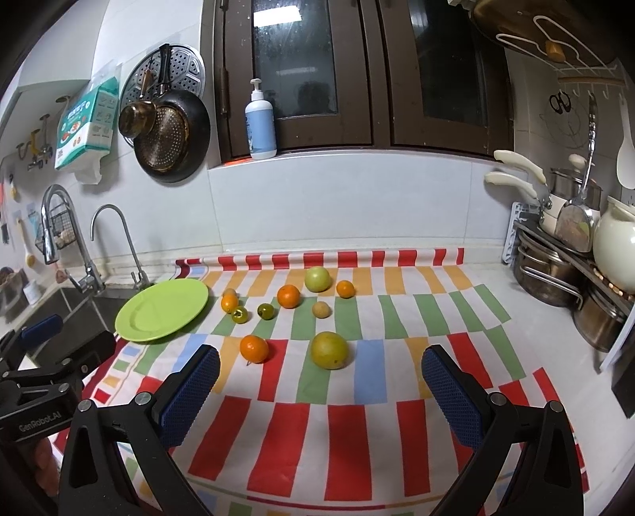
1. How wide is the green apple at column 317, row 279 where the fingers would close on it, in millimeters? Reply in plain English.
The physical width of the green apple at column 317, row 279 comes out to 52 mm.
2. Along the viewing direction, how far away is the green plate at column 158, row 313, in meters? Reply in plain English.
From the lens, the green plate at column 158, row 313 is about 0.41 m away.
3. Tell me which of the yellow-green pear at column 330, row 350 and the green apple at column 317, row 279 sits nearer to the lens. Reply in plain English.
Of the yellow-green pear at column 330, row 350 and the green apple at column 317, row 279, the shallower in depth is the yellow-green pear.
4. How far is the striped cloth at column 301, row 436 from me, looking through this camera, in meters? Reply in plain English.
Relative to the camera, the striped cloth at column 301, row 436 sits at a depth of 0.22 m.
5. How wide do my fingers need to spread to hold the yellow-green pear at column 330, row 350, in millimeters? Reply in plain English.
Side to side, the width of the yellow-green pear at column 330, row 350 is about 50 mm.
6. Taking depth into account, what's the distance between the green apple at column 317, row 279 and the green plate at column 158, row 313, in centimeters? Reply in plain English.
As the crow flies, the green apple at column 317, row 279 to the green plate at column 158, row 313 is 33 cm.
